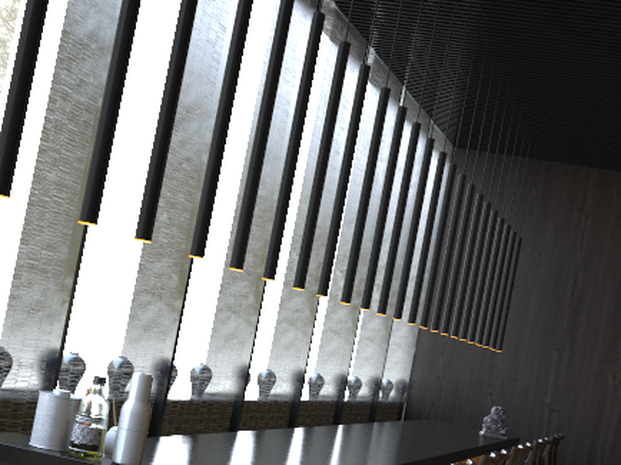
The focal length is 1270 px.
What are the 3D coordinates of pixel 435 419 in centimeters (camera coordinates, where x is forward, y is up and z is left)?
(1498, -224, -150)

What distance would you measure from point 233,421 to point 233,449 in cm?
275

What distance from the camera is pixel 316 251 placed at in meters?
10.8

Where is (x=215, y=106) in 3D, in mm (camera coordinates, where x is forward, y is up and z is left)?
(8088, 790, 595)

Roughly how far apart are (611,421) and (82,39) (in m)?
9.77

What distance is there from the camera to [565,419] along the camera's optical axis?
14561 mm

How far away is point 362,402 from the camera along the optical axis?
43.5ft

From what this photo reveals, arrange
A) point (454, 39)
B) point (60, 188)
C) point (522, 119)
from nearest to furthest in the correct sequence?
point (60, 188) → point (454, 39) → point (522, 119)

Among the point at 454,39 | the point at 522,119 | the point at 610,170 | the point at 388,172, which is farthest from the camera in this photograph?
the point at 610,170

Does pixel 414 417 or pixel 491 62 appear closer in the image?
pixel 491 62

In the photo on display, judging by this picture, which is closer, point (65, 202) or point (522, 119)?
point (65, 202)

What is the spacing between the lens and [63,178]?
21.8ft

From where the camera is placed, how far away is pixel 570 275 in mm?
14772

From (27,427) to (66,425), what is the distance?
69.5 inches

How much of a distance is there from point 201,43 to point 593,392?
8088mm

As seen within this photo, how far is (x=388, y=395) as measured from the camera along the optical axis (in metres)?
14.7

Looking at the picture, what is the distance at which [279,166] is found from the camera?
9.52 meters

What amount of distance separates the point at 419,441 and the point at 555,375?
513 cm

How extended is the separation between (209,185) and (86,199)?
0.98 meters

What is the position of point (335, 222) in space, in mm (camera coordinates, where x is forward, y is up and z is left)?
(6752, 51, -135)

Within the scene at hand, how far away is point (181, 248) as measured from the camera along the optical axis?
26.3 feet

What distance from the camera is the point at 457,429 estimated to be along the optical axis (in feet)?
41.7
